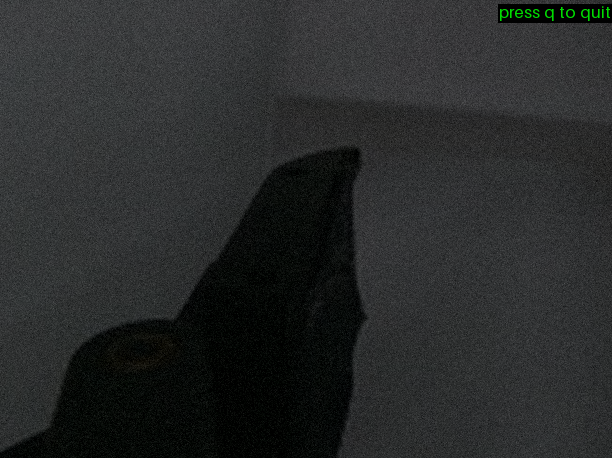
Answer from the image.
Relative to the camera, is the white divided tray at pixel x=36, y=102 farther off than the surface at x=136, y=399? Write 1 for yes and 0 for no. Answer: 1
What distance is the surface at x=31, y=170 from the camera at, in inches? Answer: about 6.5 inches
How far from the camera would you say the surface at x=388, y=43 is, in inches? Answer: about 6.8 inches
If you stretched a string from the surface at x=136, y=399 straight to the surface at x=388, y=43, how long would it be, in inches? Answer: about 4.8 inches
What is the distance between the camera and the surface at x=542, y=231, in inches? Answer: about 6.5 inches
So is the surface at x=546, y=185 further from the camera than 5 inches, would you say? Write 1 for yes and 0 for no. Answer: 1
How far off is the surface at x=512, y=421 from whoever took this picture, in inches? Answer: about 6.2 inches
